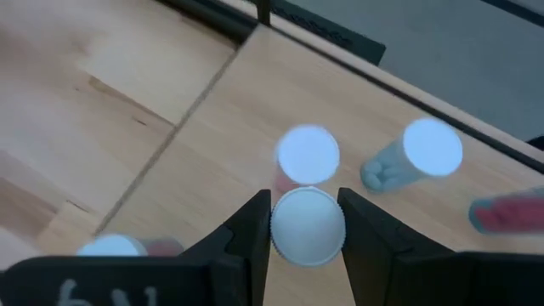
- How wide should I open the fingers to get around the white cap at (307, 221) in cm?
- 2.5 centimetres
